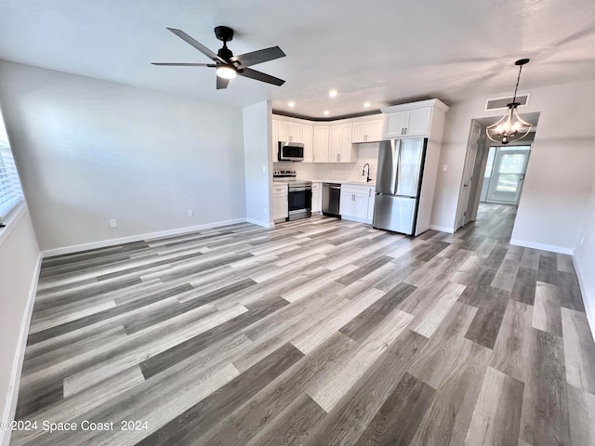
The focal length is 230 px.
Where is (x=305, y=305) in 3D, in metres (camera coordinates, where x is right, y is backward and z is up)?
(0.08, -2.30, -0.82)

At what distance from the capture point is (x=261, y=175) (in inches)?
197

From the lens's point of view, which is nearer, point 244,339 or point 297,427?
point 297,427

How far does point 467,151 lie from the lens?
4.50 meters

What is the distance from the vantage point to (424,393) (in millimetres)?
1440

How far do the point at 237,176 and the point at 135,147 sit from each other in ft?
6.38

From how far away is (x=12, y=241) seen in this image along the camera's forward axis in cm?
202

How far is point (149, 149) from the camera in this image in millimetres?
4031

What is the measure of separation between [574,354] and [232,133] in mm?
5621

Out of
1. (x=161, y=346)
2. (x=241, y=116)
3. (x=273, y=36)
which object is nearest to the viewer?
(x=161, y=346)

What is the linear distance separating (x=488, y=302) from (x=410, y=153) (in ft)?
9.51

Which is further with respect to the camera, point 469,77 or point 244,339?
point 469,77

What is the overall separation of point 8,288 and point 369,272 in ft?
10.8

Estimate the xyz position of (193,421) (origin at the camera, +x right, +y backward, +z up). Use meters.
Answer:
(-0.56, -1.26, -1.08)

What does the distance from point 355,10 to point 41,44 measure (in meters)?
3.19

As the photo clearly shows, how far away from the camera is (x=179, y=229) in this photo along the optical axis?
4617 mm

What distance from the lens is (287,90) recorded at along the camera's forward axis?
12.7ft

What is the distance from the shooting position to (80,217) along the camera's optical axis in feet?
11.7

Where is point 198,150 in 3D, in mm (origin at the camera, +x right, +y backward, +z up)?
(-1964, -4594, 1448)

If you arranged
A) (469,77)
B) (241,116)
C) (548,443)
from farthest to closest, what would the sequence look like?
(241,116) → (469,77) → (548,443)

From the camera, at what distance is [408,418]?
1.29 meters

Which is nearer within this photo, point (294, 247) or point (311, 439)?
point (311, 439)

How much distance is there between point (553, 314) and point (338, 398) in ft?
7.68
